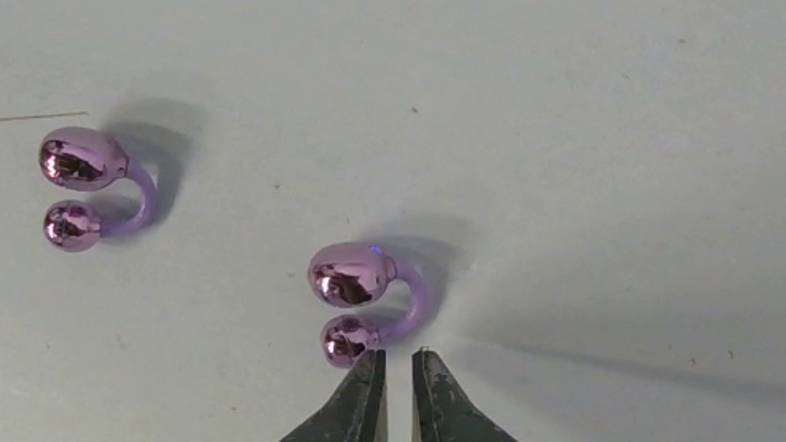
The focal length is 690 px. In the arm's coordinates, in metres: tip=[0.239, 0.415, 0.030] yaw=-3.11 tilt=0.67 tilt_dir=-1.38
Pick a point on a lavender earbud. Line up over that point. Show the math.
Lavender earbud: pixel (83, 158)
Going straight down, the gripper lands at: (407, 342)
Error right in the image ~ -0.071 m
Error up in the image ~ 0.044 m
Image right, in the arm's axes = (cos(yaw), sin(yaw)) = (cos(-3.11), sin(-3.11)) = (-1.000, -0.032)
Image up, in the arm's axes = (-sin(yaw), cos(yaw)) = (0.032, -1.000)
Move = error right * image right + error up * image up = -0.071 * (-1.000, -0.032) + 0.044 * (0.032, -1.000) = (0.072, -0.042) m
Target = tip + move = (0.239, 0.415) + (0.072, -0.042) = (0.311, 0.373) m
Distance to move = sqrt(0.072**2 + (-0.042)**2) = 0.083 m
Lined up before the move (within 0.02 m)? 0.083 >= 0.02, so no
